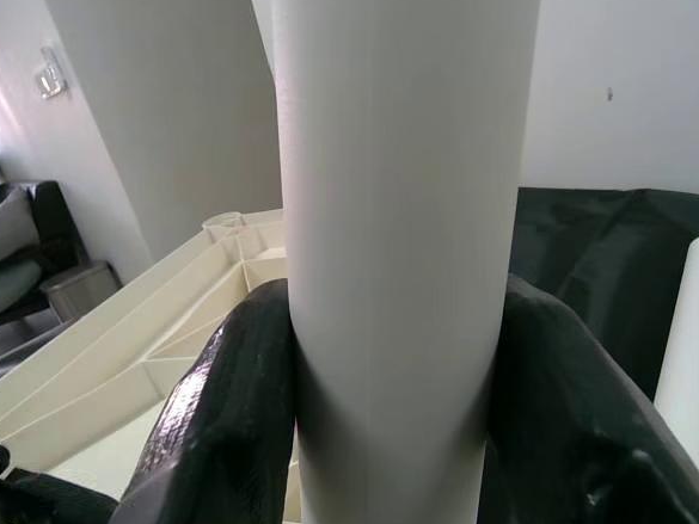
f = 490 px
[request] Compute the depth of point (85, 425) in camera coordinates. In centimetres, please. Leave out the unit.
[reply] 28.0
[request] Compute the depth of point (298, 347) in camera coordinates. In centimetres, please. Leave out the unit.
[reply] 7.3
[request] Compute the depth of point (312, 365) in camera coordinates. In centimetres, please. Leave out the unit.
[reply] 7.1
